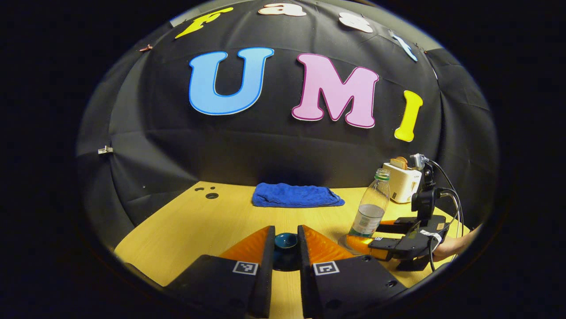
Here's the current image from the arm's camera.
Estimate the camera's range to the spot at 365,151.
Somewhere near 54.0 cm.
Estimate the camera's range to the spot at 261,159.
Somewhere near 54.0 cm.
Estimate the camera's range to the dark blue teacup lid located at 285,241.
Somewhere near 11.4 cm.
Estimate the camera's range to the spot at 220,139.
Somewhere near 49.1 cm.
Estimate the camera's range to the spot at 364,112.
Somewhere near 46.5 cm.
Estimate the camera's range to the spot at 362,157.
Somewhere near 55.2 cm.
